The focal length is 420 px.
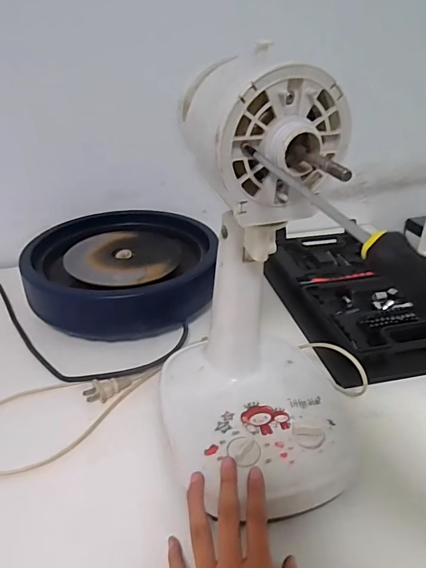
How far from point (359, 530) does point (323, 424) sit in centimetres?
9.3

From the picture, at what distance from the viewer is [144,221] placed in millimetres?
794

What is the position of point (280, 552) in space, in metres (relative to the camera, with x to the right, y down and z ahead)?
(0.058, 0.228, 0.355)

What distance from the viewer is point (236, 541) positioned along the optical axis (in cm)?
31.5

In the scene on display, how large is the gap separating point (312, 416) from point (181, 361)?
159 millimetres

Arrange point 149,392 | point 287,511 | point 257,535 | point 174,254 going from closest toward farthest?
point 257,535 < point 287,511 < point 149,392 < point 174,254

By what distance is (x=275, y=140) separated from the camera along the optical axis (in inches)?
11.10

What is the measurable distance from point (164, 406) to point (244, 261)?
17.8 centimetres

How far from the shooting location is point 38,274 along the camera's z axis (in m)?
0.596

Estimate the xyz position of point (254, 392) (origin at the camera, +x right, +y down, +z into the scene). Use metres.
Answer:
(0.044, 0.116, 0.446)

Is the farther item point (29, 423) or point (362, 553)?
point (29, 423)

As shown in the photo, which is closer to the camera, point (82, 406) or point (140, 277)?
point (82, 406)

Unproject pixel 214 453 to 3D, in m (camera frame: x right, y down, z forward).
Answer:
(0.002, 0.155, 0.383)

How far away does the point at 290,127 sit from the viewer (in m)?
0.280

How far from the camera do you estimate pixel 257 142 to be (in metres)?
0.290

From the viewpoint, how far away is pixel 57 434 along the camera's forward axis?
1.477 feet

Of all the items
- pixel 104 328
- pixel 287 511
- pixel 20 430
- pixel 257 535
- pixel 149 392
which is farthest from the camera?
pixel 104 328

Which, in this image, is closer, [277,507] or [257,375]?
[277,507]

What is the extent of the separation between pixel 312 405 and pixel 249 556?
162mm

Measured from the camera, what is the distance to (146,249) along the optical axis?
0.691 meters

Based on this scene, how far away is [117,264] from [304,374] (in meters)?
0.327

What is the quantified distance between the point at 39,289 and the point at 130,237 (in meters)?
0.195

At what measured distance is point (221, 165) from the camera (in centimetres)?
28.8
